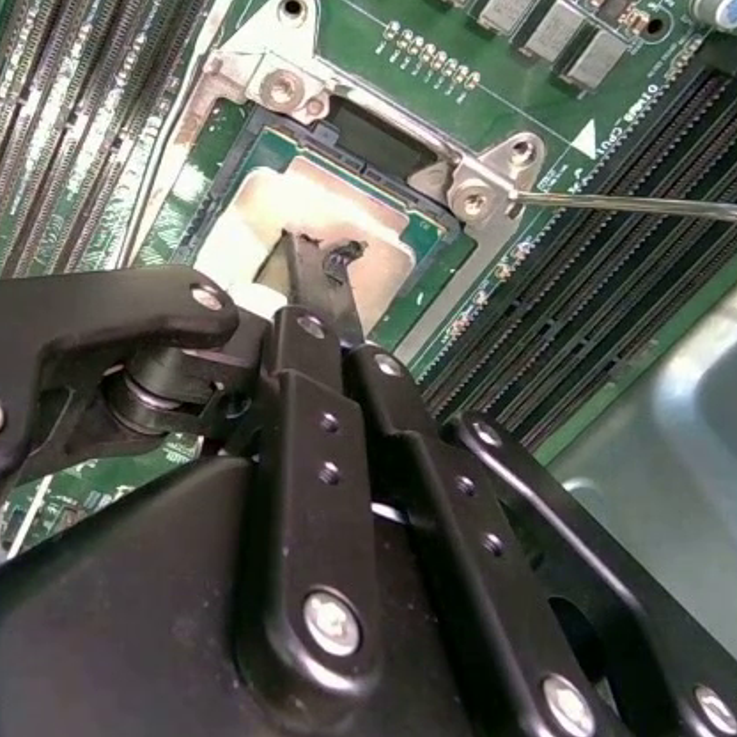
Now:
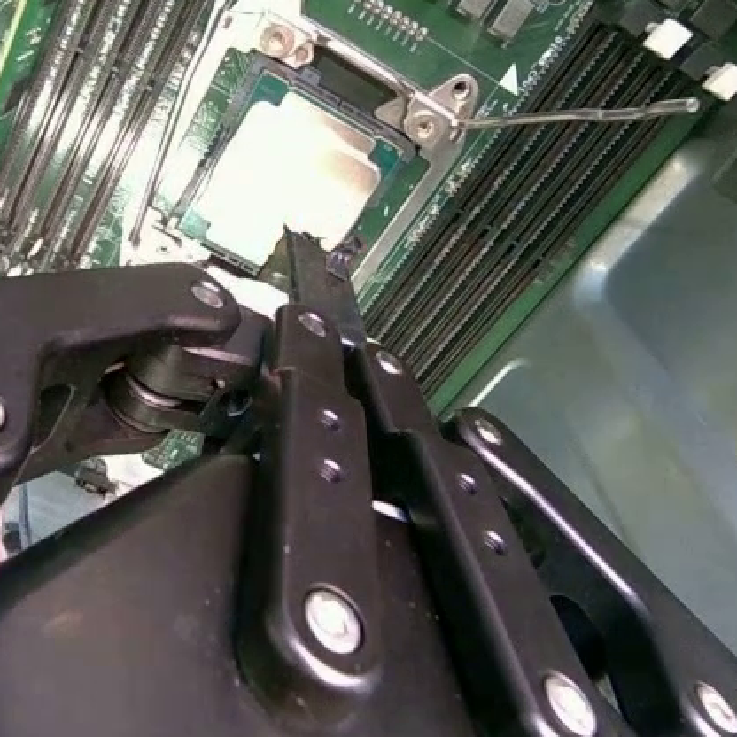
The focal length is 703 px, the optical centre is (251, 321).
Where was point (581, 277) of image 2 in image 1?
[664, 377]
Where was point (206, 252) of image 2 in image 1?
hidden
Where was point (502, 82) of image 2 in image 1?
[575, 142]
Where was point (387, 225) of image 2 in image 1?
[421, 315]
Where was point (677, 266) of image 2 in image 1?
out of view
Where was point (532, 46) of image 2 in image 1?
[617, 97]
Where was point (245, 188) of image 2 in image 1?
[240, 275]
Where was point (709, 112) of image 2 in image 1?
out of view
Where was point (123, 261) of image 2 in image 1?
hidden
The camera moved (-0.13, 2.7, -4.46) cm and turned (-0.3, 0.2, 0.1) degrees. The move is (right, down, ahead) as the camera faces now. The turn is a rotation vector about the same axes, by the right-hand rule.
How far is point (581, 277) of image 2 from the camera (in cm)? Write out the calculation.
Match in image 1: (664, 377)
Lens distortion: small
Corrected for the turn = (664, 377) rotated by (0.3, -0.2, -0.1) degrees = (661, 372)
Parallax in y = 372 - 277 = 95 px
Pixels from centre = 372 - 321 = 51 px
Depth = (focal length * move down - pixels from centre * move ahead) / parallax = (703 * 2.7 - 51 * (-4.46)) / 95 = (1898.1 - (-227.46)) / 95 = 2125.56 / 95 = 22.4 cm
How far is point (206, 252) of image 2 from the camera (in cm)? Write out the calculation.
Match in image 1: hidden, so can't triangulate
Depth by eye: about 21.3 cm
